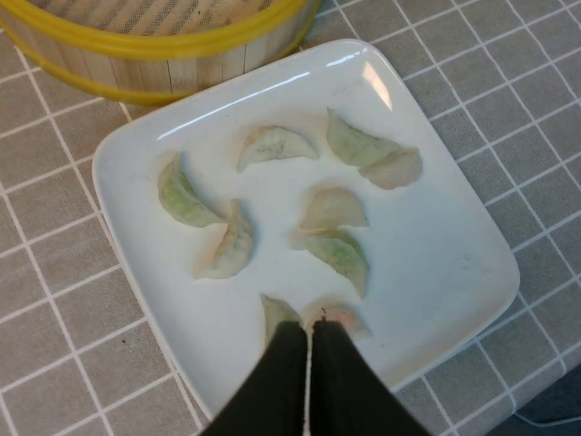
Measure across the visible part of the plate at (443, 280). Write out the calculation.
Real size: about 24.3 cm
Edges: (145, 311), (456, 164)
Size in the image = sqrt((456 - 145)^2 + (311 - 164)^2) = 344 px
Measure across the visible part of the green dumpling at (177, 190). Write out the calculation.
Real size: about 4.6 cm
Edges: (164, 169), (201, 227)
Size in the image = sqrt((201 - 164)^2 + (227 - 169)^2) = 69 px
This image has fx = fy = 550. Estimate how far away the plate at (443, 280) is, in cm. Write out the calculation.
Depth = focal length * real size / size in the image = 550 * 24.3 / 344 = 38.9 cm
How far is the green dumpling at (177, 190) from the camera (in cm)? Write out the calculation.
Depth = focal length * real size / size in the image = 550 * 4.6 / 69 = 36.7 cm
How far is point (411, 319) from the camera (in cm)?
37.8
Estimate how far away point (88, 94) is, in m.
0.40
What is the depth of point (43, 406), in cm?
33.3
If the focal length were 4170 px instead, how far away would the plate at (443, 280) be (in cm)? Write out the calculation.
Depth = focal length * real size / size in the image = 4170 * 24.3 / 344 = 294.6 cm
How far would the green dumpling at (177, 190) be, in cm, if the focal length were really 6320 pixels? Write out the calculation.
Depth = focal length * real size / size in the image = 6320 * 4.6 / 69 = 421.3 cm
